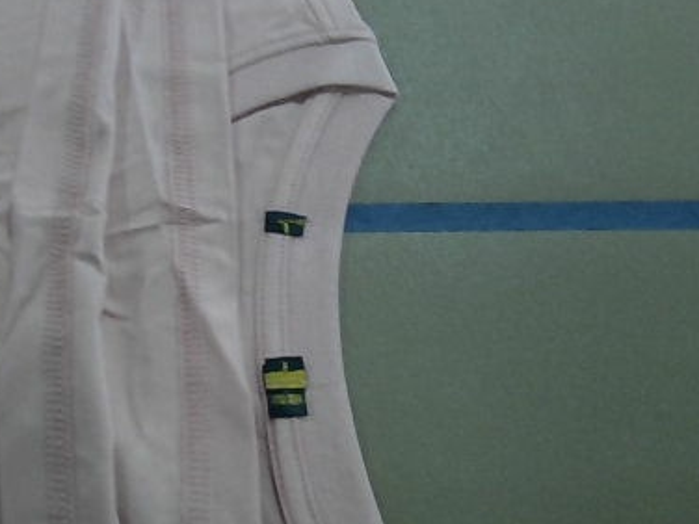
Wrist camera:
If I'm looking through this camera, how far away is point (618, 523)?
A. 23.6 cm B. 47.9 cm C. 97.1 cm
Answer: A.
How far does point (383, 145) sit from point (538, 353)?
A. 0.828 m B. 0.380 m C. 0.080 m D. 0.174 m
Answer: C.
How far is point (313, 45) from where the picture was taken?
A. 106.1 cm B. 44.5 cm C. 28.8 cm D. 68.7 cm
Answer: C.
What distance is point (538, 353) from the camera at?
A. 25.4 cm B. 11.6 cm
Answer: A.
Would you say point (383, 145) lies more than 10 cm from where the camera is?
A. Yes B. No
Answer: A.
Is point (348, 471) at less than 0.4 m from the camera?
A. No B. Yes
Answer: B.
